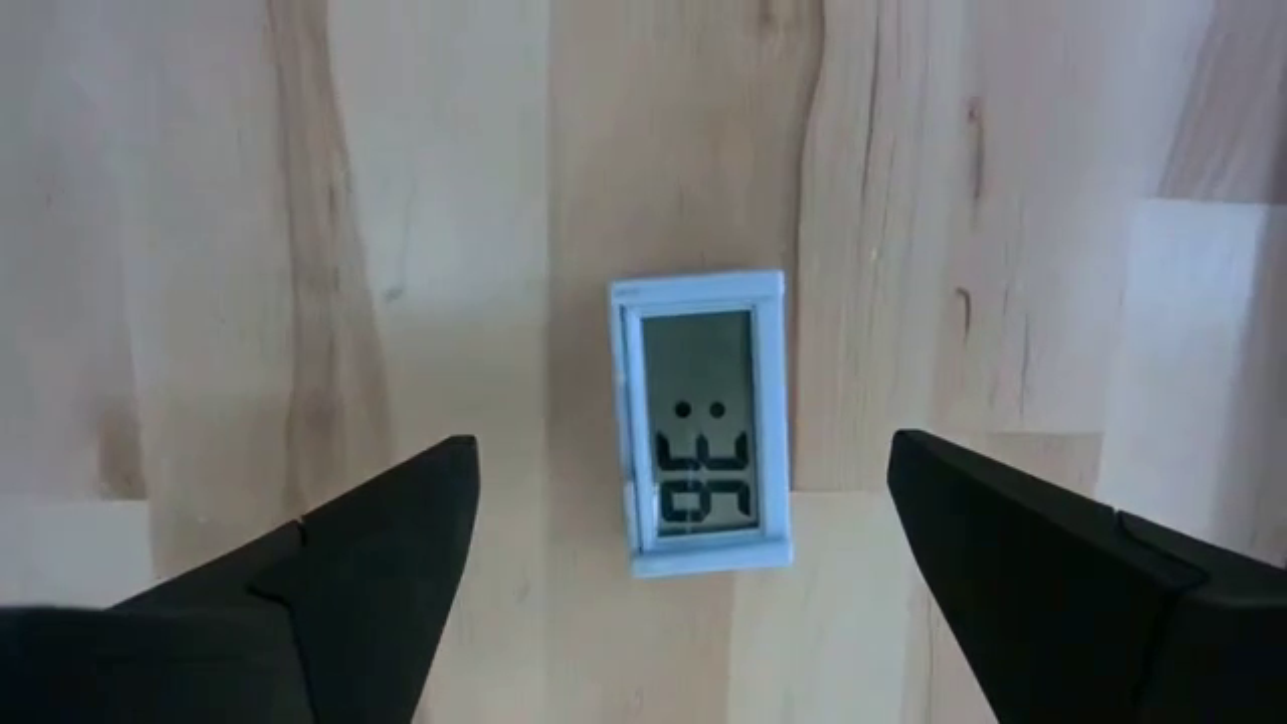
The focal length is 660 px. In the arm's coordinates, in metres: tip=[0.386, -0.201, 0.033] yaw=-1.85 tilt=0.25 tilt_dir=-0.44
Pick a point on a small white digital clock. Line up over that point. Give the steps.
Small white digital clock: at (700, 427)
Spot straight below the gripper: (686, 434)
Gap right in the picture: about 0.003 m
Gap up in the picture: about 0.002 m
Picture right, in the arm's axes = (cos(yaw), sin(yaw)) = (cos(-1.85), sin(-1.85)) = (-0.276, -0.961)
Picture up, in the arm's axes = (-sin(yaw), cos(yaw)) = (0.961, -0.276)
Move = gap right * picture right + gap up * picture up = 0.003 * (-0.276, -0.961) + 0.002 * (0.961, -0.276) = (0.001, -0.003) m
New position = tip + move = (0.386, -0.201) + (0.001, -0.003) = (0.387, -0.204) m
Distance to move = sqrt(0.001^2 + (-0.003)^2) = 0.003 m
Lined up already (within 0.02 m)? 0.003 < 0.02, so yes
